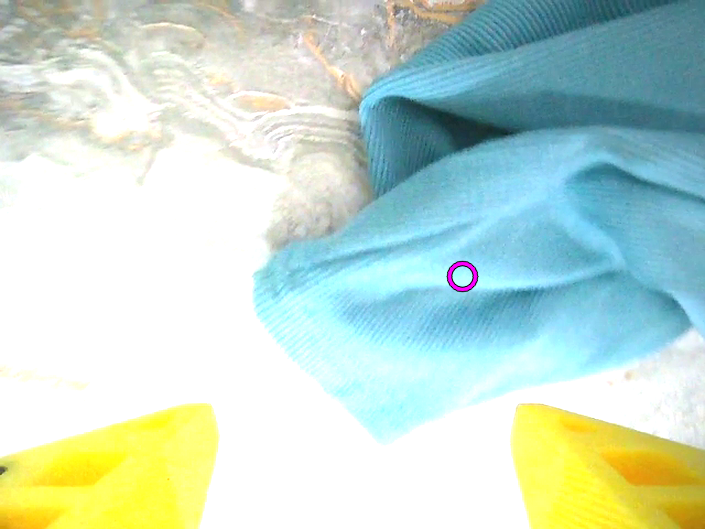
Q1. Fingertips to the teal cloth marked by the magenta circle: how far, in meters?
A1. 0.049

